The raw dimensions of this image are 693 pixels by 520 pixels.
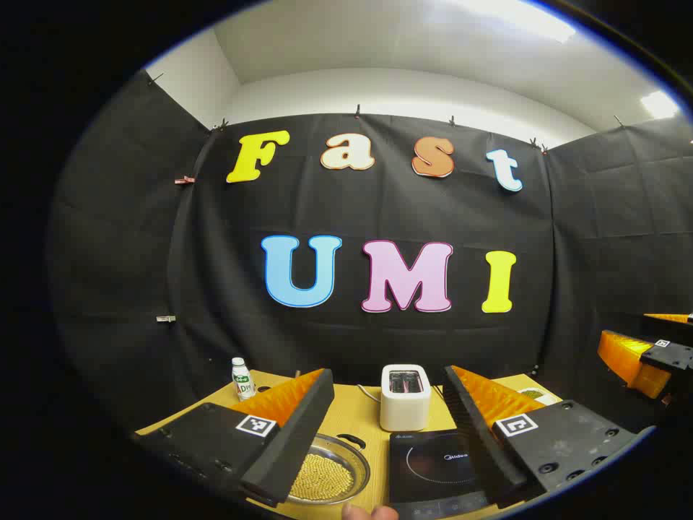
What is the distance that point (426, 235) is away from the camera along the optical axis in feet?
2.94

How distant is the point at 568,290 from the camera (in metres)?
0.69

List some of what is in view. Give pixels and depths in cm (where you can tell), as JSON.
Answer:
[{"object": "metal pot", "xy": [330, 473]}, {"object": "black induction cooktop", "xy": [439, 466]}, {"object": "small bottle", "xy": [241, 379], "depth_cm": 56.0}, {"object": "white toaster", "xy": [404, 398], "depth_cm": 44.6}]

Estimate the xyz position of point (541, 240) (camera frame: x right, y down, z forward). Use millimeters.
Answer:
(925, -118, 814)

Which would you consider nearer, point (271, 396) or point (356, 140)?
point (271, 396)

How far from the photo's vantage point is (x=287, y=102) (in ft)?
3.73

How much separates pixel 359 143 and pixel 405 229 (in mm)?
528

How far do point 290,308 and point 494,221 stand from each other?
99.2 cm

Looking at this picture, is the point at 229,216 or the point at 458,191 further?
the point at 229,216

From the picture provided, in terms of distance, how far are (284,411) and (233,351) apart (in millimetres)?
1050

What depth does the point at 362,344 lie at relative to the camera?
89.6cm

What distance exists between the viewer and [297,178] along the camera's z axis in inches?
39.08

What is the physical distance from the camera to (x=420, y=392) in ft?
1.52

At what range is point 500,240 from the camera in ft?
2.78

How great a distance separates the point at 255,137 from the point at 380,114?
686mm

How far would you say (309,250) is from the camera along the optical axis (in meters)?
0.95

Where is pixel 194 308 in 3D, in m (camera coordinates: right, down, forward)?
(-0.742, 0.251, 0.915)
